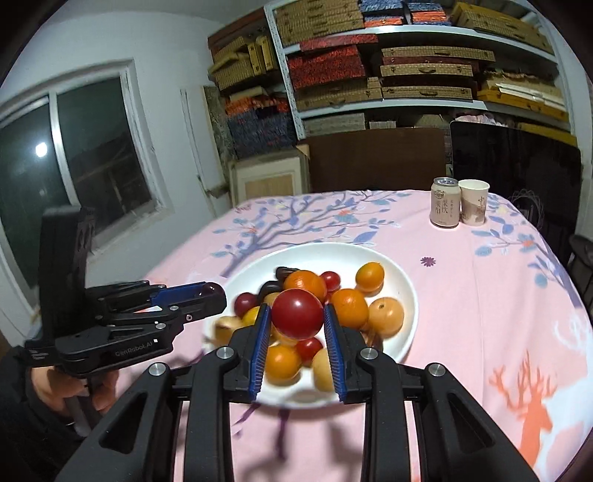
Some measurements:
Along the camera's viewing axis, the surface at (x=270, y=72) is 1.3 m out.
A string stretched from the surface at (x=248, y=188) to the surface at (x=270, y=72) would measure 0.9 m.
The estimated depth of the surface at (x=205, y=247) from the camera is 0.5 m.
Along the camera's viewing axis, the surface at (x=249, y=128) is 1.5 m out.
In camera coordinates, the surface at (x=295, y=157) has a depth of 1.3 m.
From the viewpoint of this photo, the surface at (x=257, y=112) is 1.5 m away.
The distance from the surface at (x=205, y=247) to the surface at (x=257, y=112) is 1.4 m.
